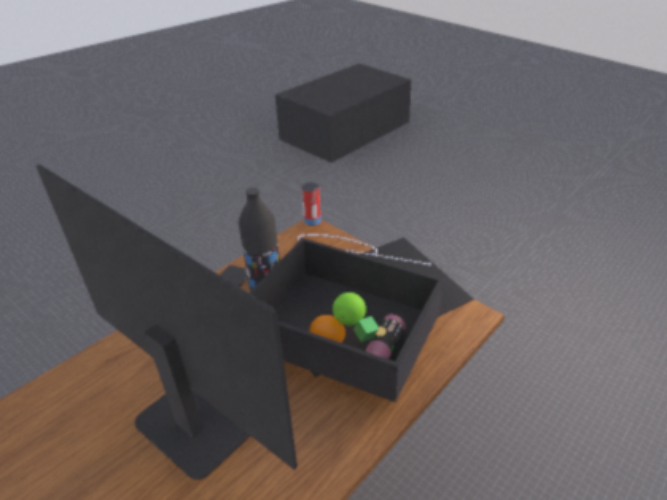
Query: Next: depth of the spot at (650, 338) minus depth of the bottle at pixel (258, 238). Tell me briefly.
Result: Looks like 0.77 m.
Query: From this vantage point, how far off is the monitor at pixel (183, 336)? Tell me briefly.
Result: I'd say 0.93 m.
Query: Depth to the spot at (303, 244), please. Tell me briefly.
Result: Looks like 1.44 m.
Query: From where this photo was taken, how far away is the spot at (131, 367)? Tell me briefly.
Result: Close to 1.28 m.
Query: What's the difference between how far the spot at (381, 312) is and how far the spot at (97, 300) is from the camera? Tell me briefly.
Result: Around 0.21 m, I think.
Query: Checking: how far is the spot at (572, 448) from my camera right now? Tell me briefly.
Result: Close to 1.71 m.
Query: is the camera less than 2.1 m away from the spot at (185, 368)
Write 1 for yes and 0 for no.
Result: 1
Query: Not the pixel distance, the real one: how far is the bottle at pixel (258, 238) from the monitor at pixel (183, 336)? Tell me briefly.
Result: approx 0.42 m
